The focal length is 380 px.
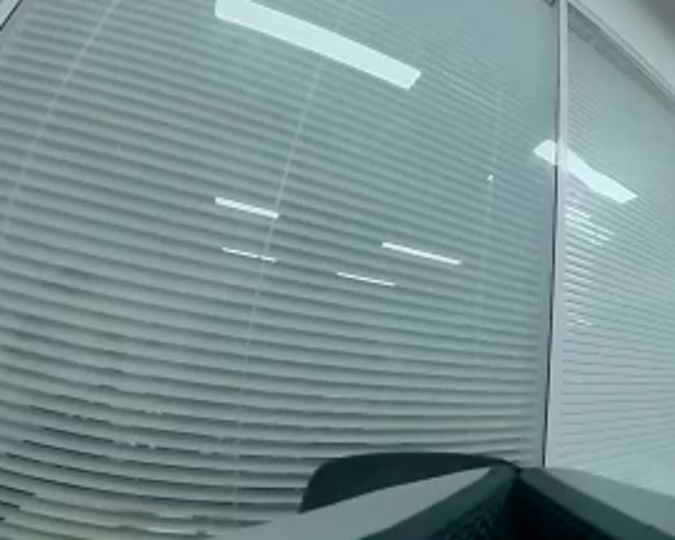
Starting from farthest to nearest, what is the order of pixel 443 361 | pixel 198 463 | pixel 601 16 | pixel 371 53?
pixel 601 16 → pixel 371 53 → pixel 443 361 → pixel 198 463

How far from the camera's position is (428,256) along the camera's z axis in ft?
2.07

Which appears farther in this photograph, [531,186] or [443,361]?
[531,186]

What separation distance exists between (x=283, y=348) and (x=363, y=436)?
0.17 metres

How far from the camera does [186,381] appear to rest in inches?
20.40

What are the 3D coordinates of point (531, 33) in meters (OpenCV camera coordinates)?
(0.442, -0.632, 0.805)

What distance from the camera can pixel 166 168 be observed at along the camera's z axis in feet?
1.84

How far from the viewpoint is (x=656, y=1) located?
1.09m

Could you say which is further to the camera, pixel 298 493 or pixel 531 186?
pixel 531 186

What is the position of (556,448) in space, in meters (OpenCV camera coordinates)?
(0.387, 0.348, 0.582)

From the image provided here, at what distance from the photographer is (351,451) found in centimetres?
54.2

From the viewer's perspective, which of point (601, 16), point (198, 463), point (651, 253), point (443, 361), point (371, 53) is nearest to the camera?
point (198, 463)

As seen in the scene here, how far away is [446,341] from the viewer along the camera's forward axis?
0.61m

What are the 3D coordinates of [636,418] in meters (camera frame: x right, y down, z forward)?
(0.667, 0.362, 0.647)

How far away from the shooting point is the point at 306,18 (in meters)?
0.66

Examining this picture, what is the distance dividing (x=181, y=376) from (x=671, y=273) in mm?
1163

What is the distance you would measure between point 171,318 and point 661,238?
1.14 m

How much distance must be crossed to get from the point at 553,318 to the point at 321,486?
1.701 feet

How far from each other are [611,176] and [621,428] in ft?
2.12

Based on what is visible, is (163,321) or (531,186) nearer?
(163,321)

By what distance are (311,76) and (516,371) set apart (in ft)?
2.09

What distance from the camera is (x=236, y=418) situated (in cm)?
52.1

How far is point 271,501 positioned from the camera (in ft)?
1.66
